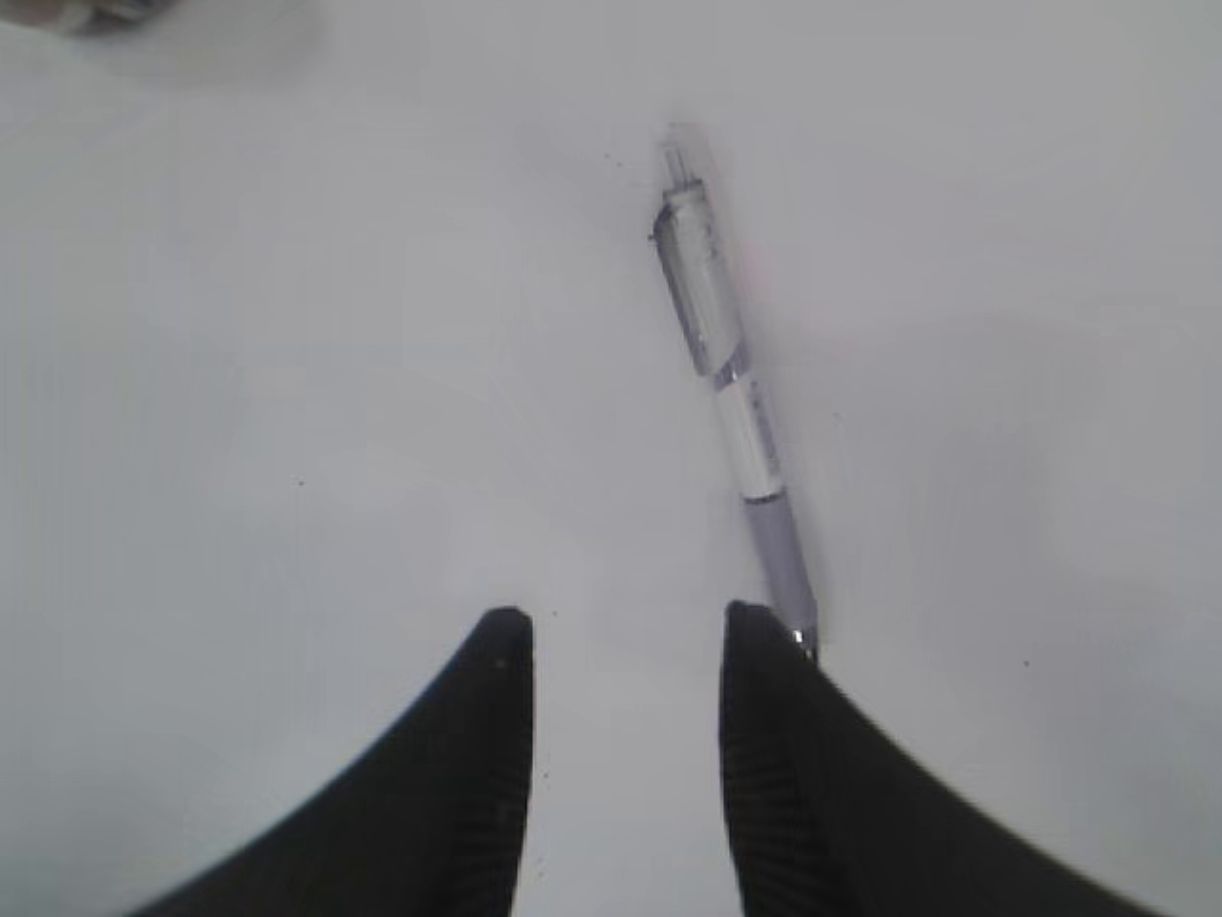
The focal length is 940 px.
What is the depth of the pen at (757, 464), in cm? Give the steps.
Real span ≈ 14.0 cm
Edge pixels: (661, 155), (816, 651)
Span in the image = √((816 − 661)² + (651 − 155)²) = 520 px
Depth = focal length × real span ÷ span in the image = 940 × 14.0 ÷ 520 = 25.3 cm
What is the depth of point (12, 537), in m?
0.27
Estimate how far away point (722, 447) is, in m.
0.25
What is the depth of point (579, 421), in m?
0.25
